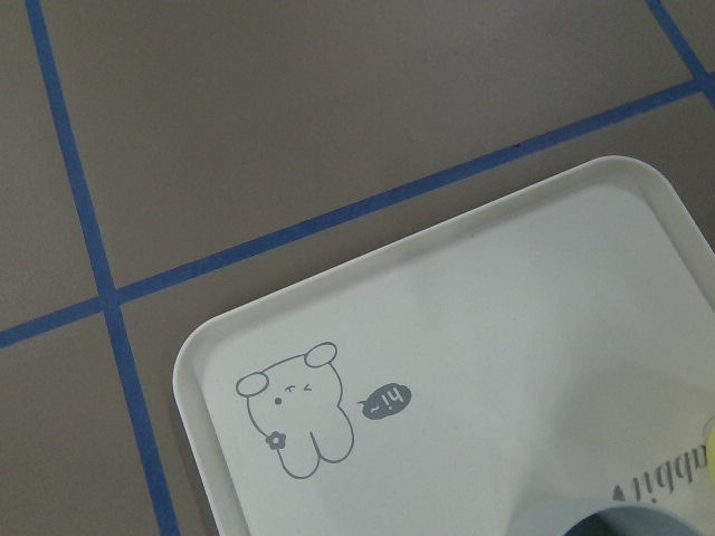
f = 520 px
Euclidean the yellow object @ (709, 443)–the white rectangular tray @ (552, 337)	9.6 cm
